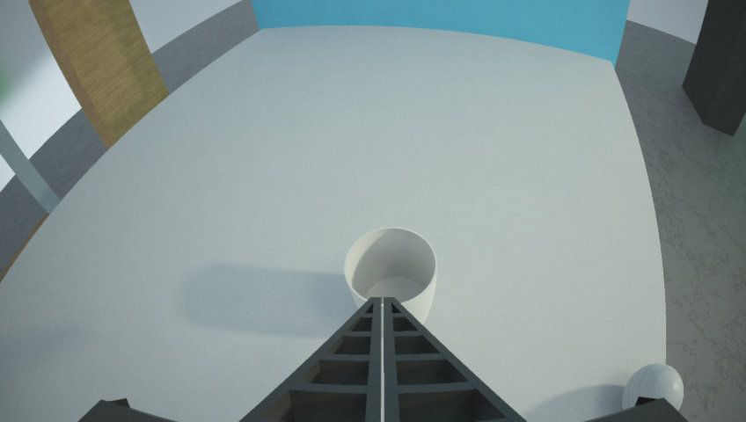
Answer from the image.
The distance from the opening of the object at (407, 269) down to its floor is 63 mm.
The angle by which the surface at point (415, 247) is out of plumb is 1°.
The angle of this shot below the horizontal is 49°.
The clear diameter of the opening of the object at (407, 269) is 59 mm.
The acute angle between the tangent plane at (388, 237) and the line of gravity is 1°.
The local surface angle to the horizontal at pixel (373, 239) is 90°.
